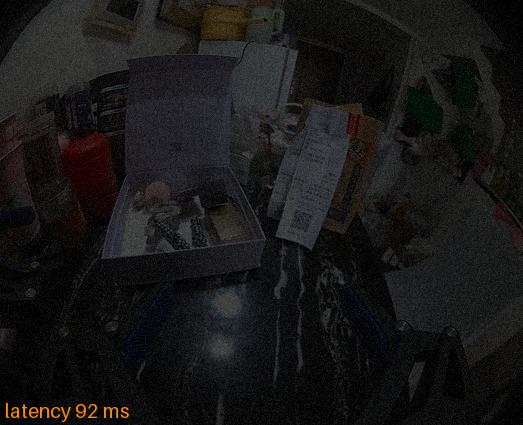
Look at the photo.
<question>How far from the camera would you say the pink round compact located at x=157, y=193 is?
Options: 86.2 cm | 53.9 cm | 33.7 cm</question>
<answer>33.7 cm</answer>
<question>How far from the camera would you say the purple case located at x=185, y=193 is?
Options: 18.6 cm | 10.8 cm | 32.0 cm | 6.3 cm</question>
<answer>32.0 cm</answer>
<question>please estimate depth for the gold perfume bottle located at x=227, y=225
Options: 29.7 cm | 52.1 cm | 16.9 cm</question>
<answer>29.7 cm</answer>
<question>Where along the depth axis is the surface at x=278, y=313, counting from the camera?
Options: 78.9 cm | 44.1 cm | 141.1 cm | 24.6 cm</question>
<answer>24.6 cm</answer>
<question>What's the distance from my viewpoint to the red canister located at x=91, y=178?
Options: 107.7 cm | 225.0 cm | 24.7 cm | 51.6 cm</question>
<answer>24.7 cm</answer>
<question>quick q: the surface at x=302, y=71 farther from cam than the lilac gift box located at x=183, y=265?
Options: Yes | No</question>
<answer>Yes</answer>
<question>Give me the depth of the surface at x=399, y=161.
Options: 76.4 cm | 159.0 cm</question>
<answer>159.0 cm</answer>
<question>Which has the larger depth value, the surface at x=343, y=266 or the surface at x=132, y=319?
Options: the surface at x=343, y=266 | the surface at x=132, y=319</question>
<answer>the surface at x=343, y=266</answer>
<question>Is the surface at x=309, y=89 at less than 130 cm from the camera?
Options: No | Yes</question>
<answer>No</answer>
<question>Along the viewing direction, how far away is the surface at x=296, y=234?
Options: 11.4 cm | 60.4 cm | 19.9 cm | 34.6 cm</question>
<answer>34.6 cm</answer>
